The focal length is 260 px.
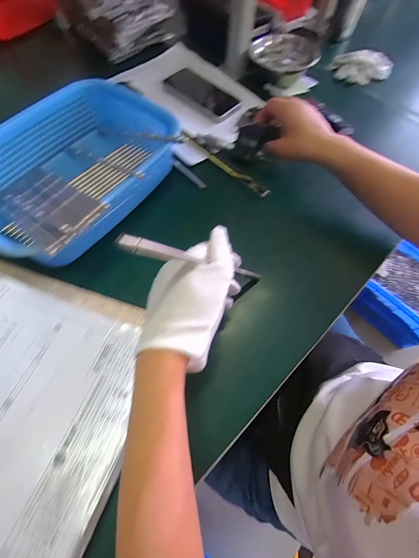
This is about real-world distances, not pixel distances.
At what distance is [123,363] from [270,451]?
0.264 meters

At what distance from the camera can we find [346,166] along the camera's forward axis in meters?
0.336

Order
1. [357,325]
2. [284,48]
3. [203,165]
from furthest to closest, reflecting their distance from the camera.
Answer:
1. [357,325]
2. [284,48]
3. [203,165]

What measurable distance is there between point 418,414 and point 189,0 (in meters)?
0.776

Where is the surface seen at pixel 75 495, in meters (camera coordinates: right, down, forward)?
(-0.117, 0.189, 0.227)

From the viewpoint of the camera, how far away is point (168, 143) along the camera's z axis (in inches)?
13.33

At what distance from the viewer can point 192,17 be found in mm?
545

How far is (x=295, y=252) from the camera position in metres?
0.463

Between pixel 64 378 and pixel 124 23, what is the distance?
24.69 inches

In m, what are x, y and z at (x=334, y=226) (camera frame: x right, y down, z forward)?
(0.194, -0.081, 0.404)

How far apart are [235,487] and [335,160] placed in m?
0.507

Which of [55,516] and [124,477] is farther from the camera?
[55,516]

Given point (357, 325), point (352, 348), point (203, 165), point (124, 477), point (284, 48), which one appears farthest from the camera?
point (357, 325)

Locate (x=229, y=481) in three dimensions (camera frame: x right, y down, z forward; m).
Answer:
(0.032, 0.323, 0.414)

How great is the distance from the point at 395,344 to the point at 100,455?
3.671 feet

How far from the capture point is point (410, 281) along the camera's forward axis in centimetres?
95.2

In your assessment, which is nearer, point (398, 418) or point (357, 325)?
point (398, 418)

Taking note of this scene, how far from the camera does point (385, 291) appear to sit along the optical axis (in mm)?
935

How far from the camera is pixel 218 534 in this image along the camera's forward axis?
776 millimetres

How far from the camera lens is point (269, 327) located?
1.813ft

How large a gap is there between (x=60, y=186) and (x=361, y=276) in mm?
481

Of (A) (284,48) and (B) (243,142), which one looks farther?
(A) (284,48)

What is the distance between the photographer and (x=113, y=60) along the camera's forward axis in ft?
1.733
